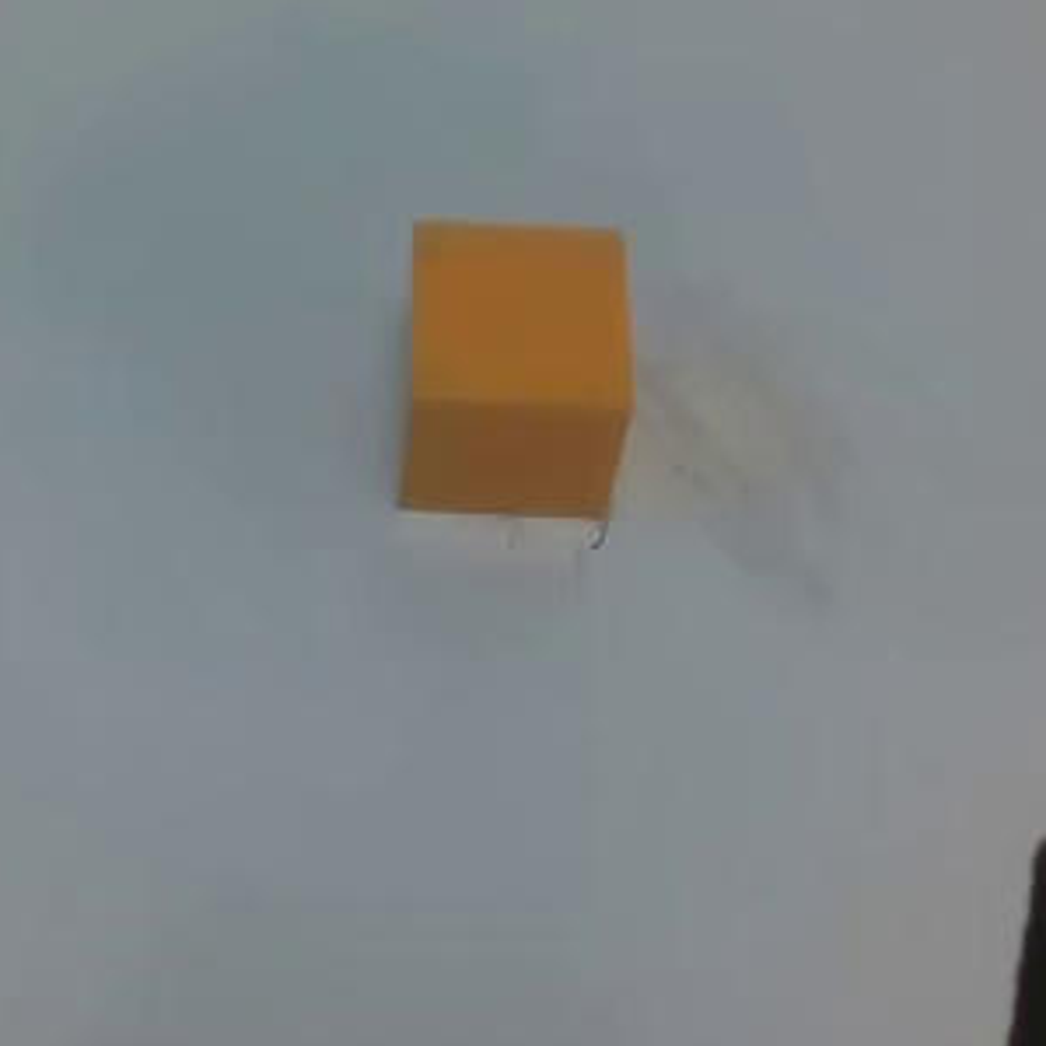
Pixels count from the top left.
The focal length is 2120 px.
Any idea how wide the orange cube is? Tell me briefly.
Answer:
About 3.9 cm, judging by the image.
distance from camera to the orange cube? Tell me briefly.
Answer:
37.3 cm.
